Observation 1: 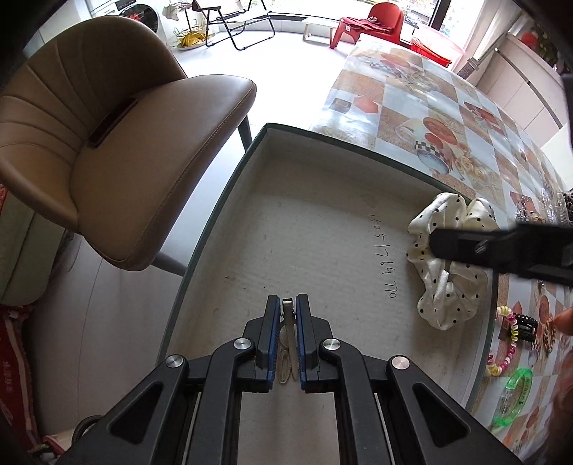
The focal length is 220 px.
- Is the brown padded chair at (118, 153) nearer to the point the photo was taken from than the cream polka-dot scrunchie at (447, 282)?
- No.
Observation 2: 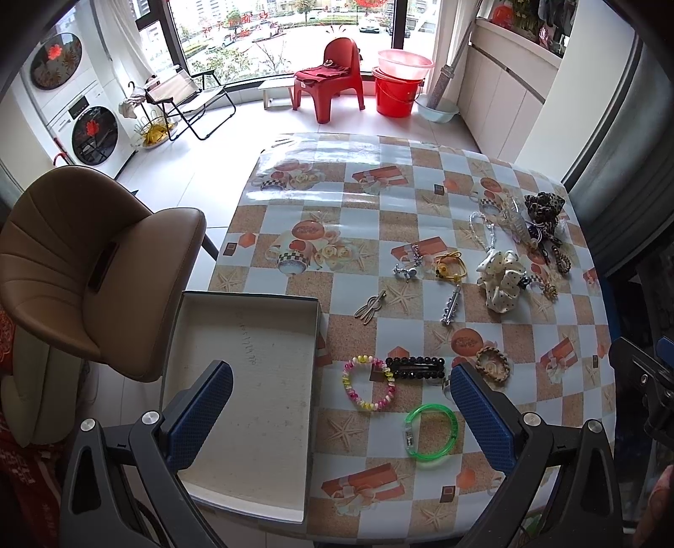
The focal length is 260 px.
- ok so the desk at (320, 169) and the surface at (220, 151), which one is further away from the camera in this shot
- The surface at (220, 151).
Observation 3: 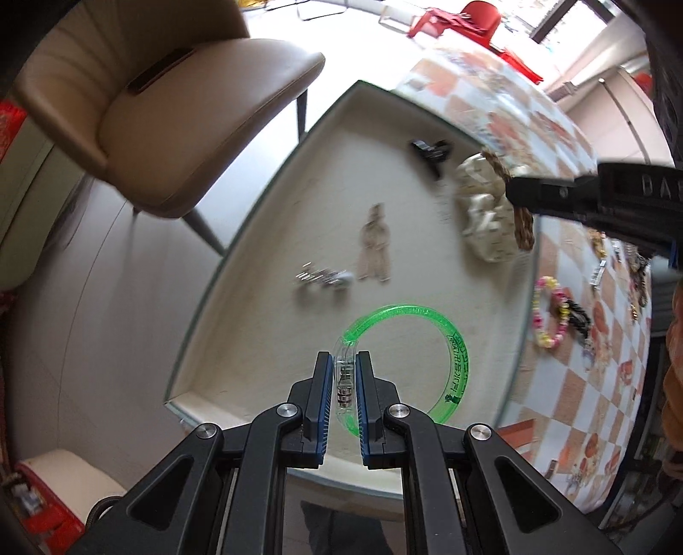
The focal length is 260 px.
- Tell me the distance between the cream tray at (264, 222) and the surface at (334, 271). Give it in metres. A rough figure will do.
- 0.06 m.
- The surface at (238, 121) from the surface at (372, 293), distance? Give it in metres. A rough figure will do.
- 0.36 m.
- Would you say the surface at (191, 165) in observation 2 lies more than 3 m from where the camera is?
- No.
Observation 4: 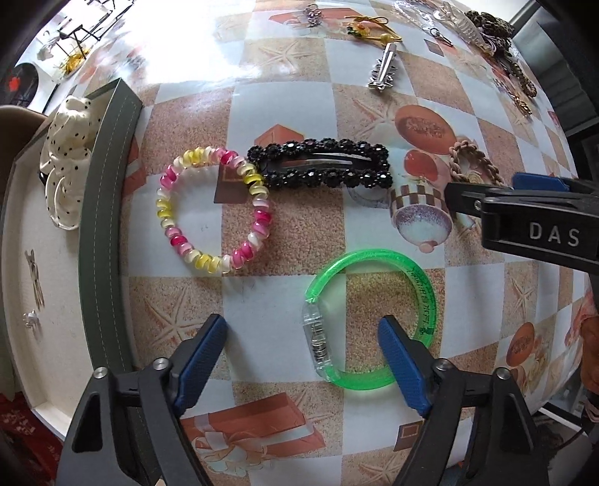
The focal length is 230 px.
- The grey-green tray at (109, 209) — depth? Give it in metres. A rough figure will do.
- 0.10 m.
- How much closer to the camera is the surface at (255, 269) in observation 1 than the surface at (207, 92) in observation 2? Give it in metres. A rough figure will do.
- 1.24 m.
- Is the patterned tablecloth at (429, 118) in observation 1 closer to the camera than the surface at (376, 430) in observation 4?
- No.
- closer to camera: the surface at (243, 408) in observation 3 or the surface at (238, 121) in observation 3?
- The surface at (243, 408) in observation 3.
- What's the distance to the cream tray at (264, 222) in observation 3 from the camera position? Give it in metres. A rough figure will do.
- 0.16 m.
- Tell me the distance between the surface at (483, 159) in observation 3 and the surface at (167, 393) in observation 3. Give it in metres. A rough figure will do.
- 0.29 m.
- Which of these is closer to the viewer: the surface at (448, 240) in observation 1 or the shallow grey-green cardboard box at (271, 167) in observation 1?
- The surface at (448, 240) in observation 1.
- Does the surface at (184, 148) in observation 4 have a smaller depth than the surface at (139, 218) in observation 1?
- Yes.
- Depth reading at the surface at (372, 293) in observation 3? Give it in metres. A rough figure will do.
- 0.18 m.
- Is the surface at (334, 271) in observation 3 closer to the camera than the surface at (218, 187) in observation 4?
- No.
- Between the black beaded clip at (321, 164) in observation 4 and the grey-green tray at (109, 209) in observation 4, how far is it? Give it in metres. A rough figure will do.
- 0.13 m.
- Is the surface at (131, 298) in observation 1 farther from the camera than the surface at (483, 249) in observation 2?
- Yes.
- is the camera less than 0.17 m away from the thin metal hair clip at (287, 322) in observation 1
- Yes.
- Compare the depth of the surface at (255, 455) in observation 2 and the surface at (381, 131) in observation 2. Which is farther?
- The surface at (381, 131) in observation 2.
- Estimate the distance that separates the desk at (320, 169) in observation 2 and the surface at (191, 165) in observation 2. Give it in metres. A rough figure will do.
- 1.42 m.
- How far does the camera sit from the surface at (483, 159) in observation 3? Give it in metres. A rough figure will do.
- 0.18 m.
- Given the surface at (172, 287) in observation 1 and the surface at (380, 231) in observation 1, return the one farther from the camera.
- The surface at (172, 287) in observation 1.
